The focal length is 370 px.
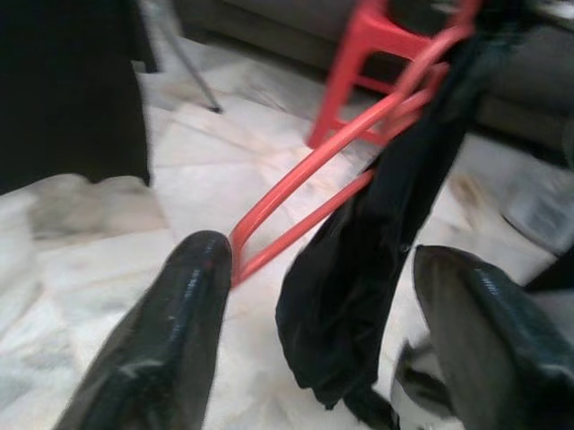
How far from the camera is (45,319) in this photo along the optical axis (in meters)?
0.786

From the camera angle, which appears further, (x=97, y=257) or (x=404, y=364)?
(x=97, y=257)

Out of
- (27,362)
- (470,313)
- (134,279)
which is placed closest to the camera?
(470,313)

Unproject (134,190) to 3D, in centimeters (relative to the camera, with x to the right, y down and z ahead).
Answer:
(-43.6, -7.2, 101.6)

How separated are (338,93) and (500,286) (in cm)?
110.4

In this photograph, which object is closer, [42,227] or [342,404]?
[342,404]

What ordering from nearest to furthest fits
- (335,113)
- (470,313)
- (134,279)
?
1. (470,313)
2. (134,279)
3. (335,113)

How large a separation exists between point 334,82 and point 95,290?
0.862 metres

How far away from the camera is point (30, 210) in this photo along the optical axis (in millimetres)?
929

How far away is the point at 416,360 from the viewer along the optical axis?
493 millimetres

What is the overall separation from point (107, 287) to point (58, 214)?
25.7 centimetres

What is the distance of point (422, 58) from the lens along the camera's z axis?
172 mm

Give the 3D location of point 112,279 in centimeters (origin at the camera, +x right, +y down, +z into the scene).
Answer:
(-42.1, 15.1, 86.0)

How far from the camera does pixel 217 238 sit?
9.1cm

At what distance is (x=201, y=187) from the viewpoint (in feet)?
3.480

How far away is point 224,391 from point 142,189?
0.588m

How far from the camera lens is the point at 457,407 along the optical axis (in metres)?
0.078

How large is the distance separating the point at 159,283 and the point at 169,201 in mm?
992

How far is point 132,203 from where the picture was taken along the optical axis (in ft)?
3.236

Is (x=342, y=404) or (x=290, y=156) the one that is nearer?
(x=342, y=404)

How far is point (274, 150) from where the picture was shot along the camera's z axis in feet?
3.966

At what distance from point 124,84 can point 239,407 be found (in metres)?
0.717

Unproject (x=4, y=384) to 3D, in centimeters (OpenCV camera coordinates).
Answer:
(-54.9, 32.5, 69.8)
